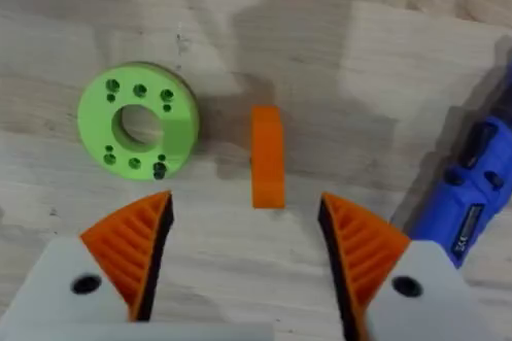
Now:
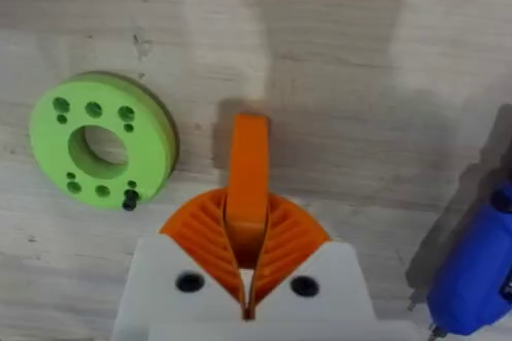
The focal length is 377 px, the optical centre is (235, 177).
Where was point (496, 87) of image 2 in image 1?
[446, 91]
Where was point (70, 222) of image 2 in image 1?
[93, 196]
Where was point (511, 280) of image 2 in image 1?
[459, 240]
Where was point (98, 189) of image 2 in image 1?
[131, 161]
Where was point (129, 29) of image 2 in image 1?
[173, 29]
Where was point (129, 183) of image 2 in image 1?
[159, 157]
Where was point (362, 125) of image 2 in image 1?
[349, 117]
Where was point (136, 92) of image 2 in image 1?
[176, 79]
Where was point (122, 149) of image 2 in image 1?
[150, 129]
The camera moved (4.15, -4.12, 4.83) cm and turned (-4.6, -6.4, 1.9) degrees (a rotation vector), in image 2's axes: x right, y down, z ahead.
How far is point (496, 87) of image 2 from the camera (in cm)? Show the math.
Same point in image 1: (446, 91)
Lens distortion: small
With the camera's turn undone = (446, 91) rotated by (4.6, 6.4, -1.9) degrees = (507, 42)
Disparity in y = 42 - 87 = -45 px
Pixels from centre = 42 - 177 = -135 px
Depth = (focal length · move down - pixels from centre · move ahead) / disparity = (377 · (-4.12) - (-135) · 4.83) / (-45) = (-1553.24 - (-652.05)) / (-45) = -901.19 / (-45) = 20.0 cm
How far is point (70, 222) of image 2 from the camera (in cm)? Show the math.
Same point in image 1: (93, 196)
Lens distortion: small
With the camera's turn undone = (93, 196) rotated by (4.6, 6.4, -1.9) degrees = (140, 169)
Disparity in x = 140 - 70 = 70 px
Pixels from centre = 140 - 235 = -95 px
Depth = (focal length · move right - pixels from centre · move ahead) / disparity = (377 · 4.15 - (-95) · 4.83) / 70 = (1564.55 - (-458.85)) / 70 = 2023.4 / 70 = 28.9 cm
